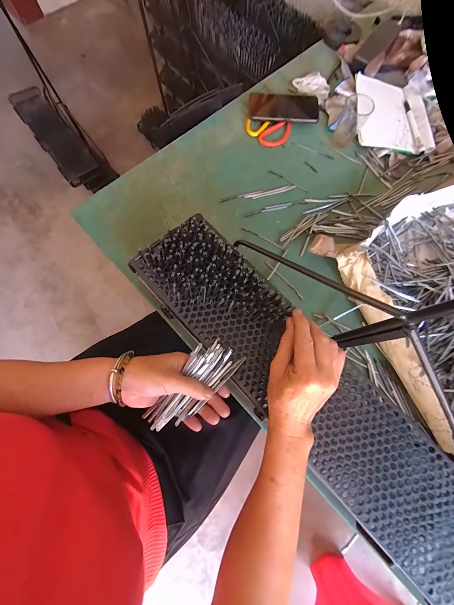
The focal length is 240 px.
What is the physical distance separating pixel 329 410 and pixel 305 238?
327 millimetres

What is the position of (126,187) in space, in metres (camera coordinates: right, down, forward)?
(-0.215, -0.246, 0.517)

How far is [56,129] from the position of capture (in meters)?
1.172

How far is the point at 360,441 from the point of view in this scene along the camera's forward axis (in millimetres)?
316

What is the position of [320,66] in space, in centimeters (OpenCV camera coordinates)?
(25.5, -64.2, 65.7)

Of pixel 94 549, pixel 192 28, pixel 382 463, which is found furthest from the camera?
pixel 192 28

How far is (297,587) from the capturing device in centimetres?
82.5

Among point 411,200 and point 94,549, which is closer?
point 94,549

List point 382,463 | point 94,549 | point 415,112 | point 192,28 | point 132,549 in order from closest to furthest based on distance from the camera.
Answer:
1. point 94,549
2. point 132,549
3. point 382,463
4. point 415,112
5. point 192,28

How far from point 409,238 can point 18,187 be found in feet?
6.110

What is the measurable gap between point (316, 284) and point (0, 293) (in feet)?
4.486

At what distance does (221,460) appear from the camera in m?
0.419

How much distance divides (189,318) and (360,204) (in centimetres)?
45.2

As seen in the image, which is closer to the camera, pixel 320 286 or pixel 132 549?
pixel 132 549

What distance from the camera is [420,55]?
62.2 cm

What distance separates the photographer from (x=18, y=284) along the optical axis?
1.113 metres

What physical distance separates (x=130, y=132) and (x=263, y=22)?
31.66 inches

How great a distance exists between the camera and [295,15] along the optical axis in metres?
0.854

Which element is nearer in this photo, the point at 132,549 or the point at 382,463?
the point at 132,549

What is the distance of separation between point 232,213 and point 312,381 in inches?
15.29

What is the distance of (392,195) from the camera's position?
536 millimetres

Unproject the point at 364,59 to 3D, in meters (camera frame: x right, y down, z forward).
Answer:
(0.337, -0.598, 0.594)

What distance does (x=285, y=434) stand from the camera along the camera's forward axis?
262mm
